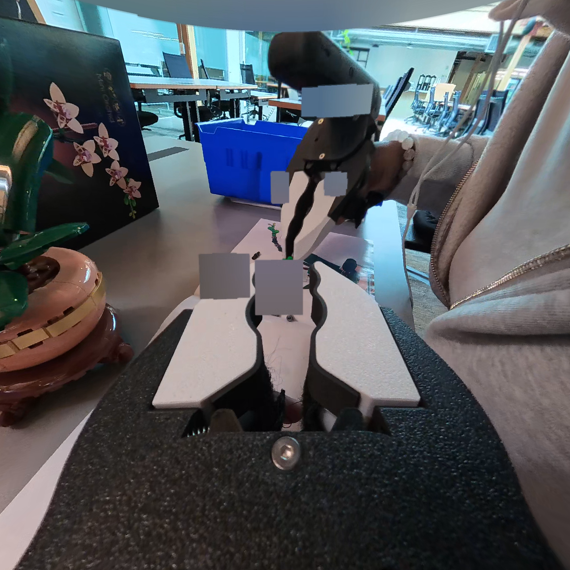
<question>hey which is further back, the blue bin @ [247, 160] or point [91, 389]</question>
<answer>the blue bin @ [247, 160]</answer>
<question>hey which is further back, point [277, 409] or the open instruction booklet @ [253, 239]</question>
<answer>the open instruction booklet @ [253, 239]</answer>
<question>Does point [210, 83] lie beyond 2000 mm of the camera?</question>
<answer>yes</answer>
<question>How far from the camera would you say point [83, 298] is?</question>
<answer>13.9 cm</answer>
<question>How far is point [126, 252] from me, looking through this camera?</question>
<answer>28.9 cm</answer>
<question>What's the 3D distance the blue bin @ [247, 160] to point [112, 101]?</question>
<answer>16.8 cm</answer>
